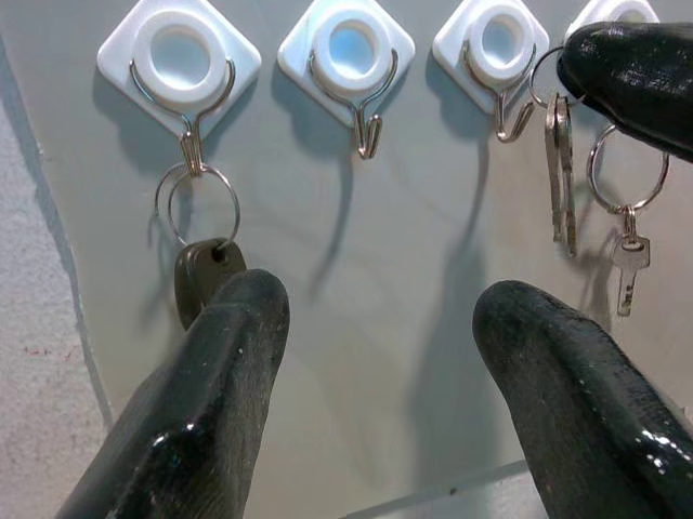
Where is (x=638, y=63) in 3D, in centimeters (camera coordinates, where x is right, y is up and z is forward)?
(7.9, 5.3, 12.1)

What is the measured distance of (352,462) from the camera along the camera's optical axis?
204 mm

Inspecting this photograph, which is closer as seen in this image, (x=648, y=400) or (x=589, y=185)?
(x=648, y=400)

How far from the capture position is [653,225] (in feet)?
0.729

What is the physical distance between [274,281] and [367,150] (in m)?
0.088

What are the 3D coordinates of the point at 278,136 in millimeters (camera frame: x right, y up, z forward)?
(-27, 45, 165)

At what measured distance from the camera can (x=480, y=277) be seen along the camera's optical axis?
7.95 inches

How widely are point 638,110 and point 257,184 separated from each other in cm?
12.4

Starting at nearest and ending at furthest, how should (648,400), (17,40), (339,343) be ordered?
(648,400), (17,40), (339,343)

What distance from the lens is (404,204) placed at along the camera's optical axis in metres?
0.184

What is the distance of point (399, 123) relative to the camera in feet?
0.578

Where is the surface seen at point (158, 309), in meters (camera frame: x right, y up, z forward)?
(-0.072, -0.020, 0.166)

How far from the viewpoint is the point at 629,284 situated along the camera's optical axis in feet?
0.739

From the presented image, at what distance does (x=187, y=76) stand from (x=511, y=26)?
0.416ft

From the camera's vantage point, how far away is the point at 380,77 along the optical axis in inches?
6.43

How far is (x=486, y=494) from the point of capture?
23.5 cm

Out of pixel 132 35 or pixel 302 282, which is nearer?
pixel 132 35

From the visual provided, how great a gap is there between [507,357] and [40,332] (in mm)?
165

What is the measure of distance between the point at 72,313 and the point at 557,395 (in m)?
0.166

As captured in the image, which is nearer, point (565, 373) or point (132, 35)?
point (565, 373)

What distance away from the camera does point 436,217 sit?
19.0 cm

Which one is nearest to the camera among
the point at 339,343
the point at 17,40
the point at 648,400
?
the point at 648,400

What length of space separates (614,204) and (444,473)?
0.515 ft
